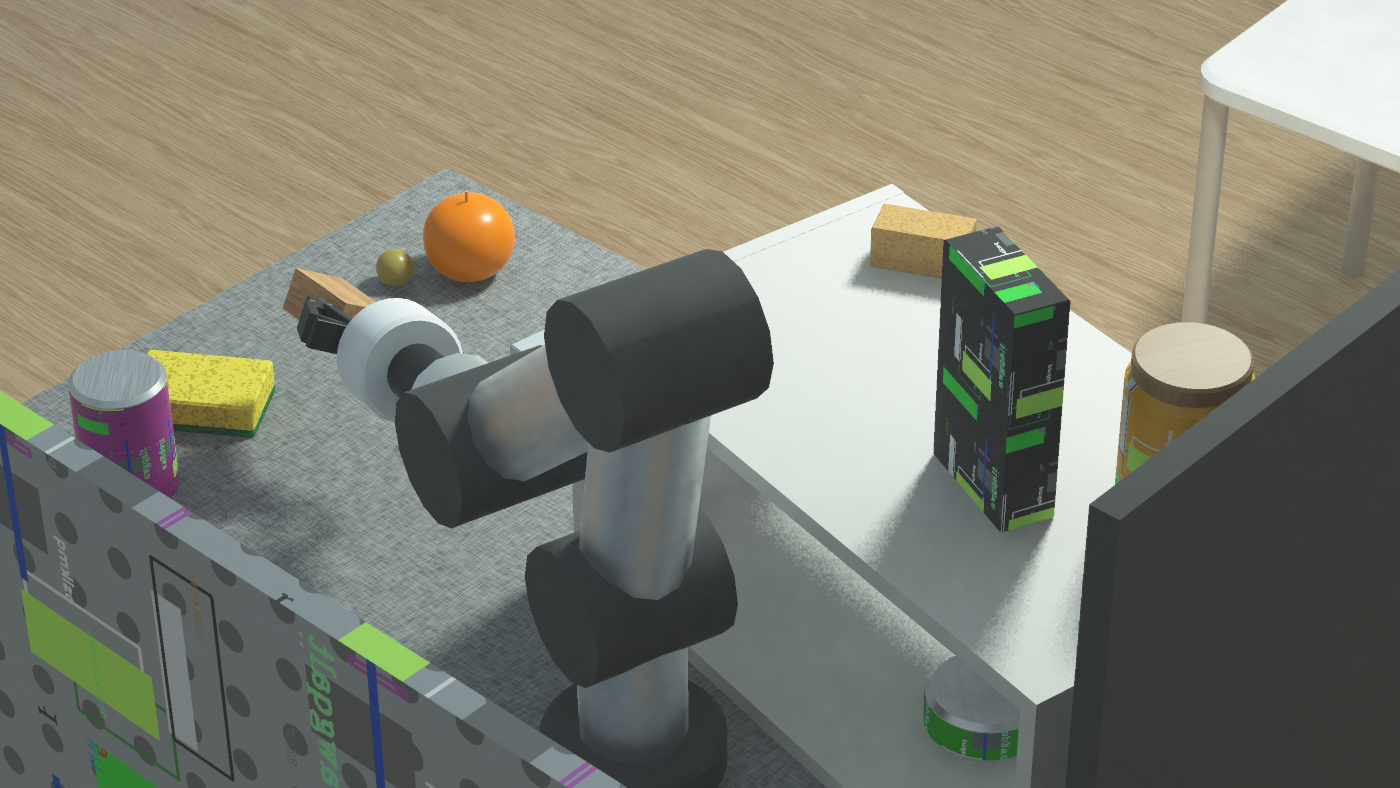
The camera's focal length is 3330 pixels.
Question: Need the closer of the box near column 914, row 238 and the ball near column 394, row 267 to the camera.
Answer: The box.

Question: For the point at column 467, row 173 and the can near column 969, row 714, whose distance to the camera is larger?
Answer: The point at column 467, row 173.

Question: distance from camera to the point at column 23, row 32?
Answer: About 15.0 feet.

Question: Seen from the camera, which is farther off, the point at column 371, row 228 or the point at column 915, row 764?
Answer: The point at column 371, row 228.

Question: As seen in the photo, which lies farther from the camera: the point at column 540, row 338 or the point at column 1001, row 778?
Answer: The point at column 540, row 338.

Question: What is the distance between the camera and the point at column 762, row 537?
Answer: About 8.2 feet.

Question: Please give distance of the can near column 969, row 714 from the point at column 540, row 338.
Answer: About 1.8 feet.

